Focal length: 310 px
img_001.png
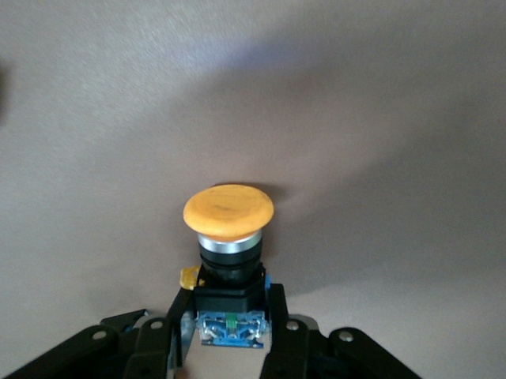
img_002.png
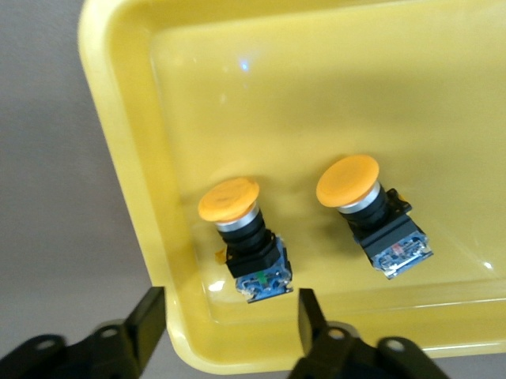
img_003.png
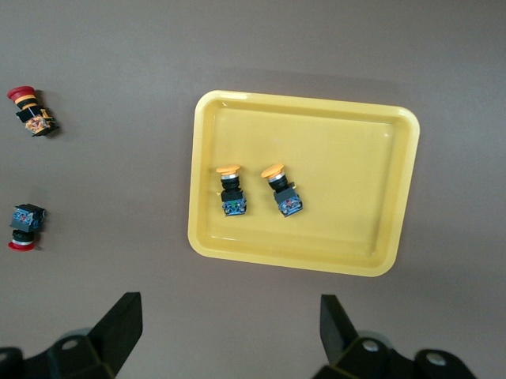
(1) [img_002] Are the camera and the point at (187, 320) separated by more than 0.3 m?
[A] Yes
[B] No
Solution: [B] No
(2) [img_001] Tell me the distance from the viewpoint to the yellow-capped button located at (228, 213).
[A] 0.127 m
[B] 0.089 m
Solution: [A] 0.127 m
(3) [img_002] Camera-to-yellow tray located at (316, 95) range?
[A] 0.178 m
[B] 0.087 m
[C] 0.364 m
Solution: [A] 0.178 m
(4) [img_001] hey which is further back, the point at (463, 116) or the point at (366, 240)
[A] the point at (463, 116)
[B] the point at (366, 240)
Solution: [B] the point at (366, 240)
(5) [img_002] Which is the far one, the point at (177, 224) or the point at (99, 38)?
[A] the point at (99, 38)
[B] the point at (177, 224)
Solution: [B] the point at (177, 224)
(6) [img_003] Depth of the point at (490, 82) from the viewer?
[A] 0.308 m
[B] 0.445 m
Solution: [B] 0.445 m
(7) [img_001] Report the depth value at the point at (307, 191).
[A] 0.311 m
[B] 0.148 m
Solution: [B] 0.148 m
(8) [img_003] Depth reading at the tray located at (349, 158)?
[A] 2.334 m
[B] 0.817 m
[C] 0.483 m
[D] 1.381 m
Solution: [C] 0.483 m
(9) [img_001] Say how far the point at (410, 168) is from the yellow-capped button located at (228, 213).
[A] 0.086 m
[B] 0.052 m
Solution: [A] 0.086 m
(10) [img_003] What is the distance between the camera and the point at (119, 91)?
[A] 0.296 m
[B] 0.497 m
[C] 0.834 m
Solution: [B] 0.497 m
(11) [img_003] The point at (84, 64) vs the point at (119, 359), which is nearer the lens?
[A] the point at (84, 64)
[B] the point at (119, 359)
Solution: [B] the point at (119, 359)
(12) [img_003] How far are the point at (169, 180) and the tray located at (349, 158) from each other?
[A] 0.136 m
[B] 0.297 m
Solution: [B] 0.297 m
